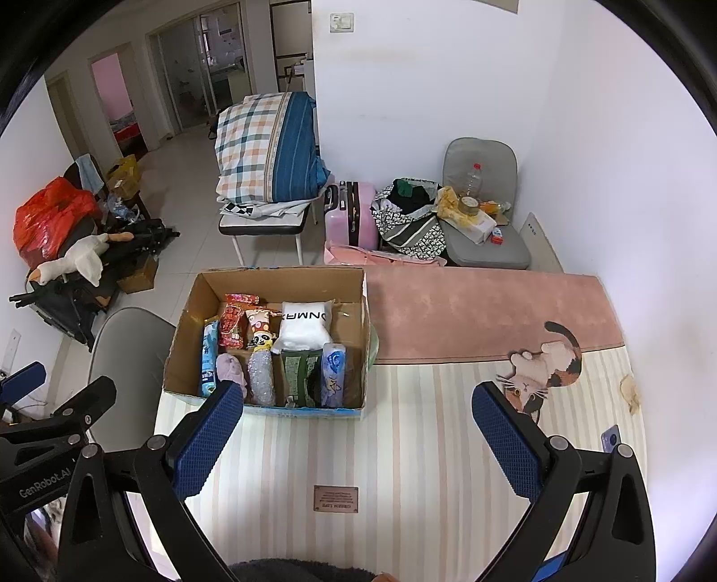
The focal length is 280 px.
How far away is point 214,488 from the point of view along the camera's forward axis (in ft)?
1.181

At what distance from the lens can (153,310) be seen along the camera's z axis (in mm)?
1380

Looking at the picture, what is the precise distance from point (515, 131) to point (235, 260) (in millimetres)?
1678

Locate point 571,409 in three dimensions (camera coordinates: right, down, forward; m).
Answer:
(0.462, 0.228, 0.427)

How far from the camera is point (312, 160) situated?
1071 mm

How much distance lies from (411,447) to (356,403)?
0.407 feet

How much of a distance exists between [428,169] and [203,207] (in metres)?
1.746

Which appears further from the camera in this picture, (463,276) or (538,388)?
(463,276)

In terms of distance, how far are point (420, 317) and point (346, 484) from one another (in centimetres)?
35.1

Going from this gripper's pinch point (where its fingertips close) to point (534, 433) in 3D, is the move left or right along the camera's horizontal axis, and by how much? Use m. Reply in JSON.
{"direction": "right", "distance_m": 0.059}

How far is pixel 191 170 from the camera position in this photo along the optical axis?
229.6 centimetres

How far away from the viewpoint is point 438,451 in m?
0.411

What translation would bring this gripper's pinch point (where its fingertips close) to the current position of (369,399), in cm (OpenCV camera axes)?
(2.2, 13.2, 33.6)

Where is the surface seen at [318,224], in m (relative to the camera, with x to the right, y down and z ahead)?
(-0.238, -0.502, 1.712)

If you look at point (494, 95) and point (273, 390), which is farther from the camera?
point (494, 95)

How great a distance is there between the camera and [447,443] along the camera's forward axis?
1.374 feet

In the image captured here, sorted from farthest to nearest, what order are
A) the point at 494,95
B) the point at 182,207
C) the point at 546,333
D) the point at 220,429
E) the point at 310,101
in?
1. the point at 182,207
2. the point at 310,101
3. the point at 494,95
4. the point at 546,333
5. the point at 220,429

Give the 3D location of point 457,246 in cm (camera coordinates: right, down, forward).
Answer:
(41.5, -23.2, 106.7)

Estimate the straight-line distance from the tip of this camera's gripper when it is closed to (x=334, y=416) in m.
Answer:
0.324

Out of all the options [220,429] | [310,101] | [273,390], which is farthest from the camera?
[310,101]

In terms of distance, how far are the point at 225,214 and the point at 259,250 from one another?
1.523ft

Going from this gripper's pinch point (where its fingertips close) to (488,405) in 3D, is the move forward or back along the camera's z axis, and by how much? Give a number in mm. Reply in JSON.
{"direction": "back", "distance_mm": 33}

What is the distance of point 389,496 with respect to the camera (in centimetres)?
37.0

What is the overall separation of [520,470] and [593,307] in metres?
0.791

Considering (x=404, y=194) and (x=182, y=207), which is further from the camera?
(x=182, y=207)

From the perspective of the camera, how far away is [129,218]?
140.0 cm

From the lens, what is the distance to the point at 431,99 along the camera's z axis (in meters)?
0.859
